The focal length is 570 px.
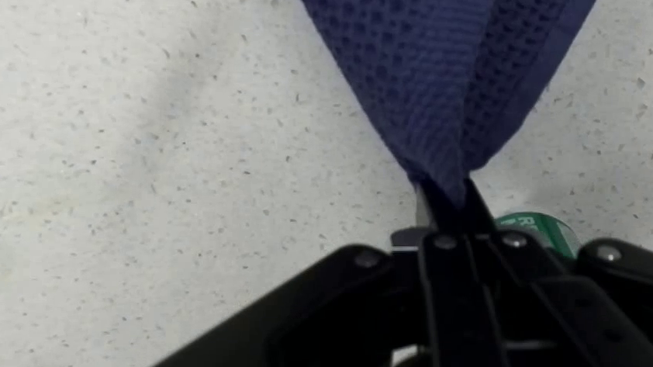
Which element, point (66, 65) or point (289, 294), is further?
point (66, 65)

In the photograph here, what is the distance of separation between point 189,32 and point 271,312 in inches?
6.13

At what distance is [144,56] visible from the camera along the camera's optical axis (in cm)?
23.4

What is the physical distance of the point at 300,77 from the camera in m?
0.233

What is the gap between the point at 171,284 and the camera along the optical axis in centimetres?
29.4

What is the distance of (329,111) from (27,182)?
0.484 feet

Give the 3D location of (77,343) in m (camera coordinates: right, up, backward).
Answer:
(-0.136, -0.087, -0.320)

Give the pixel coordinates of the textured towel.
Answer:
(418, 0)

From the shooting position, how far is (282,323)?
10.1cm

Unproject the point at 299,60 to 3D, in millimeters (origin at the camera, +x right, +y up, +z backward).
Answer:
(-11, 50, -229)

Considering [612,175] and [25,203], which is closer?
[612,175]

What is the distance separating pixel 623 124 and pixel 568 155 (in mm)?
25

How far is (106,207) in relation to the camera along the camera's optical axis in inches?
10.76

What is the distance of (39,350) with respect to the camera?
325mm

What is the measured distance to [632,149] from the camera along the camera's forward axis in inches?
9.30

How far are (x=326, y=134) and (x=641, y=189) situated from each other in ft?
0.462

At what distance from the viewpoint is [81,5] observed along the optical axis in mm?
226

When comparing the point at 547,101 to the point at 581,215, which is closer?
the point at 547,101
